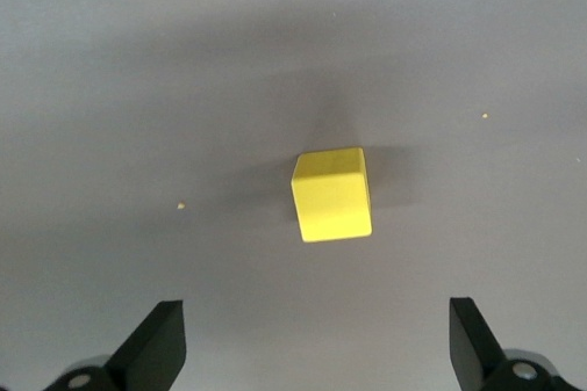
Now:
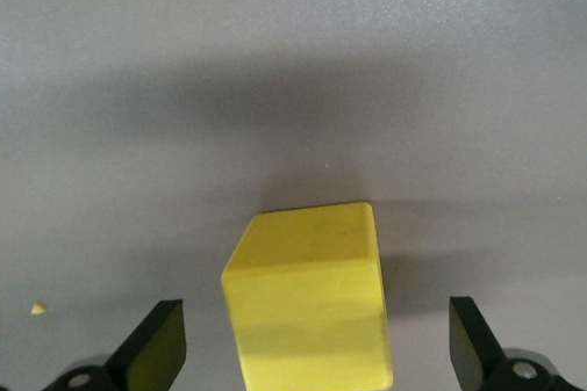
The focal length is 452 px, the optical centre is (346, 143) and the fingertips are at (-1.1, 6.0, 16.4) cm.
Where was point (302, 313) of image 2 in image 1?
[329, 198]
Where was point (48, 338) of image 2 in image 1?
[189, 227]
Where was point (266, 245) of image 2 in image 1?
[309, 167]
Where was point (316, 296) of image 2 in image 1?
[335, 190]
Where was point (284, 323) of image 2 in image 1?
[320, 202]
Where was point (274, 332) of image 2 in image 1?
[316, 207]
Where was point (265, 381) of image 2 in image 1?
[311, 231]
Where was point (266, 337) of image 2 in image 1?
[312, 209]
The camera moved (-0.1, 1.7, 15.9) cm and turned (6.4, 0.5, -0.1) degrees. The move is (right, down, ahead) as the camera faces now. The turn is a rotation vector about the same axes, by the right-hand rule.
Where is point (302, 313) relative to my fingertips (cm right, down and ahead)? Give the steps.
Same point in image 1: (329, 198)
Lens distortion: small
Corrected for the turn = (329, 198) rotated by (-6.4, -0.5, 0.1) degrees = (325, 250)
Disparity in y = 250 - 313 = -63 px
Pixels from centre = 250 - 143 = 107 px
Depth = (focal length × move down - pixels from centre × move ahead) / disparity = (452 × 1.7 - 107 × 15.9) / (-63) = (768.4 - 1701.3) / (-63) = -932.9 / (-63) = 14.8 cm
Right of the camera = (x - centre x) × depth / focal length = (302 - 346) × 14.8 / 452 = -1.4 cm
Down from the camera = (y - centre y) × depth / focal length = (313 - 143) × 14.8 / 452 = 5.6 cm
Offset = (right, down, depth) - fingertips = (-1.4, 5.6, 14.8) - (-1.1, 6.0, 16.4) = (-0.3, -0.4, -1.6) cm
Between the fingers? yes
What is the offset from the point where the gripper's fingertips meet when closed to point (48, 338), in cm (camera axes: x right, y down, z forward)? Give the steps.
Same point in image 1: (189, 227)
Lens distortion: small
Corrected for the turn = (189, 227) rotated by (-6.4, -0.5, 0.1) degrees = (180, 281)
Disparity in x = 180 - 48 = 132 px
Pixels from centre = 180 - 346 = -166 px
Depth = (focal length × move right - pixels from centre × move ahead) / disparity = (452 × (-0.1) - (-166) × 15.9) / 132 = (-45.2 - (-2639.4)) / 132 = 2594.2 / 132 = 19.7 cm
Right of the camera ≈ -13.2 cm
Down from the camera ≈ 8.6 cm
Offset = (right, down, depth) - fingertips = (-13.2, 8.6, 19.7) - (-1.1, 6.0, 16.4) = (-12.1, 2.6, 3.3) cm
Between the fingers? no
